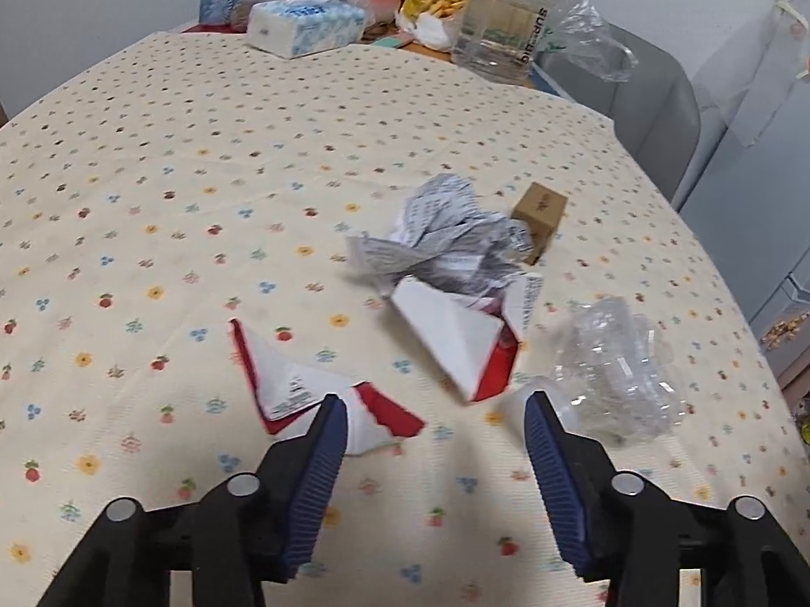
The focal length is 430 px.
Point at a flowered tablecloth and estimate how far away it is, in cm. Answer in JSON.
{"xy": [82, 238], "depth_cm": 17.8}
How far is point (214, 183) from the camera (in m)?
0.238
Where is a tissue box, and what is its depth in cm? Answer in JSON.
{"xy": [304, 23], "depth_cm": 41.2}
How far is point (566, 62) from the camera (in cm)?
84.9
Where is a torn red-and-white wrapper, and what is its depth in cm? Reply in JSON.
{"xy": [286, 392], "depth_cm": 15.9}
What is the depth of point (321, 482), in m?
0.087
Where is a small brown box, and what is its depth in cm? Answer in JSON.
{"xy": [540, 209], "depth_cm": 24.9}
